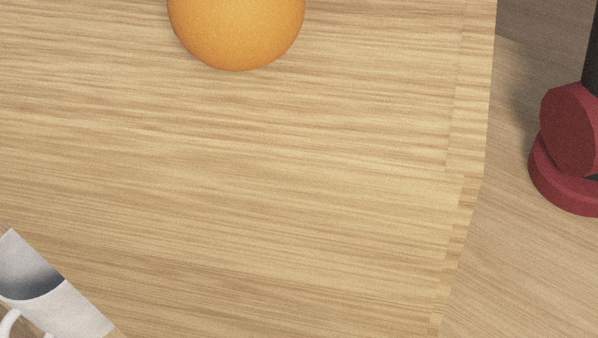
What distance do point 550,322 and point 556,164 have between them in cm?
15.9

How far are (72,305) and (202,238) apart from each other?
0.255 m

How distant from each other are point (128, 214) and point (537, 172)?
0.455m

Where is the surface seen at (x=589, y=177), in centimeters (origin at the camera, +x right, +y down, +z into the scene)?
(29.8, 0.8, 57.9)

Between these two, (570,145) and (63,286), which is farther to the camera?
(570,145)

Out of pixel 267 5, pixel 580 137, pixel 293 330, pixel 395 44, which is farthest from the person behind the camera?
pixel 580 137

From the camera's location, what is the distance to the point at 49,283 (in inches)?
23.52

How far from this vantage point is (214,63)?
0.799 feet

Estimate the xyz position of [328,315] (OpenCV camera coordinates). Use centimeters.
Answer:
(2.0, 9.7, 37.5)

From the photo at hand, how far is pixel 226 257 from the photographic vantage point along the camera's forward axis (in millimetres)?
337

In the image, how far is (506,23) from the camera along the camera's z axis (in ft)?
5.727

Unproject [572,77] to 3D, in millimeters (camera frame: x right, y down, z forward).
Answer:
(344, -116, 709)

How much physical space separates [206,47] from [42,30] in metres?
0.119

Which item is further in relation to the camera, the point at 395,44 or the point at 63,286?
the point at 63,286

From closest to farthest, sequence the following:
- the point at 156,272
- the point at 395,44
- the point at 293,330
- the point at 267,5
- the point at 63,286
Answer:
the point at 267,5 < the point at 395,44 < the point at 156,272 < the point at 293,330 < the point at 63,286

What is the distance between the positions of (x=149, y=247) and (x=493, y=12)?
0.239 m

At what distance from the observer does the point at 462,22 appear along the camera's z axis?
0.269 m

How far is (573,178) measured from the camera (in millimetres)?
585

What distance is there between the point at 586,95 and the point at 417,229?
347 millimetres

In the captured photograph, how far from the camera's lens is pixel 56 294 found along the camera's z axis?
488mm

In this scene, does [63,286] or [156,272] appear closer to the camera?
[156,272]

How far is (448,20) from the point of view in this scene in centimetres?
27.1

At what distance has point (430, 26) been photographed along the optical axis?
0.270 meters
